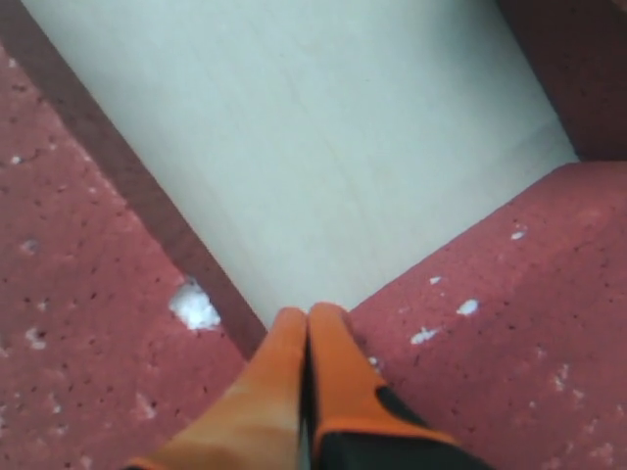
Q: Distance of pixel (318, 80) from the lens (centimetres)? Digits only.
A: 15.1
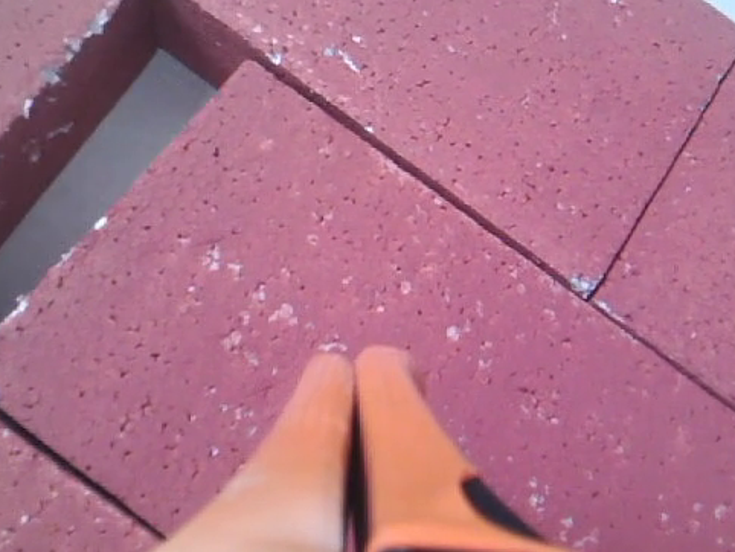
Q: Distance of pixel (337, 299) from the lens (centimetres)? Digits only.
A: 21.2
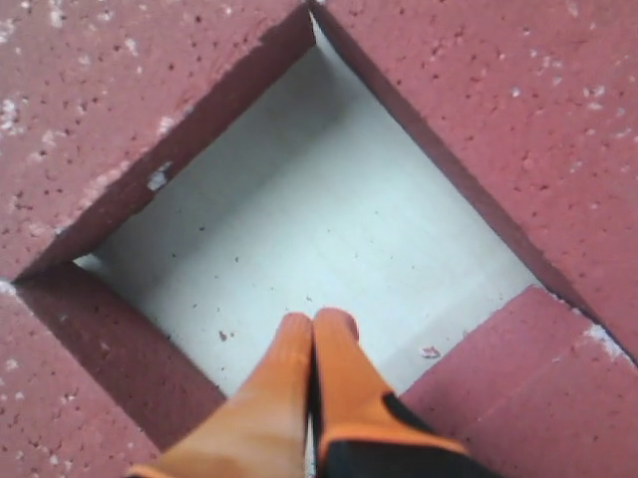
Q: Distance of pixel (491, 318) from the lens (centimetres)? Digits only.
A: 18.4
